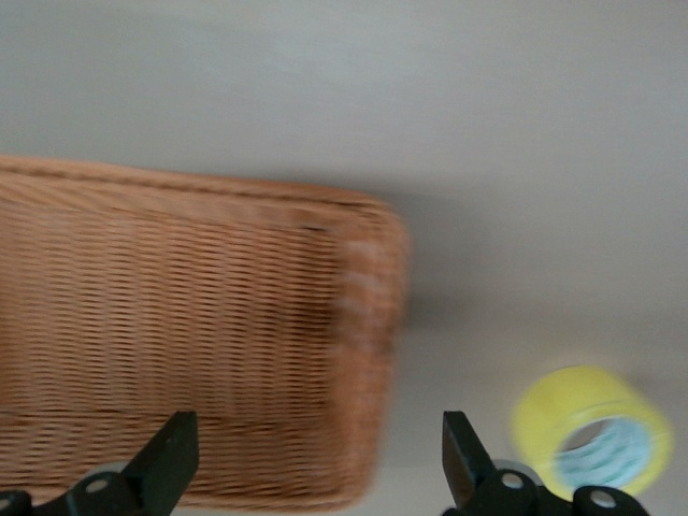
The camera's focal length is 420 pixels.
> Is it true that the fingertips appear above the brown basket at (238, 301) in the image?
no
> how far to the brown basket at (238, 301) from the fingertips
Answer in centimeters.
17.1cm
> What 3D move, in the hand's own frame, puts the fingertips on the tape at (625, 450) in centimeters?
right by 23.7cm, down by 10.6cm, forward by 16.5cm
